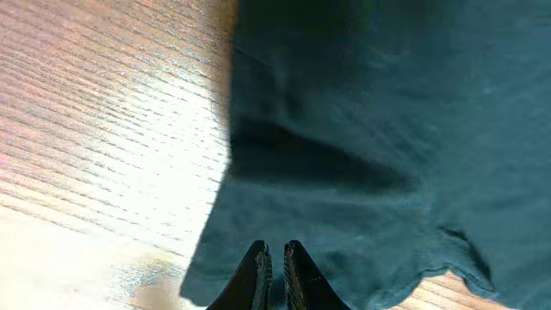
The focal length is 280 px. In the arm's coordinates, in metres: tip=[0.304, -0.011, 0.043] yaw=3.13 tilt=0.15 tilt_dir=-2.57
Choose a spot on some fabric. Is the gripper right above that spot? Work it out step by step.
Fabric: at (389, 170)
Going straight down, the gripper lands at: (263, 183)
Offset right in the image ≈ 0.070 m
Offset up in the image ≈ 0.003 m
Image right, in the arm's axes = (cos(yaw), sin(yaw)) = (cos(3.13), sin(3.13)) = (-1.000, 0.012)
Image up, in the arm's axes = (-sin(yaw), cos(yaw)) = (-0.012, -1.000)
Move = offset right · image right + offset up · image up = 0.070 · (-1.000, 0.012) + 0.003 · (-0.012, -1.000) = (-0.070, -0.002) m
New position = tip + move = (0.304, -0.011) + (-0.070, -0.002) = (0.234, -0.013) m
Length of the move = √((-0.070)² + (-0.002)²) = 0.070 m
Lined up (within 0.02 m)? 0.070 ≥ 0.02, so no
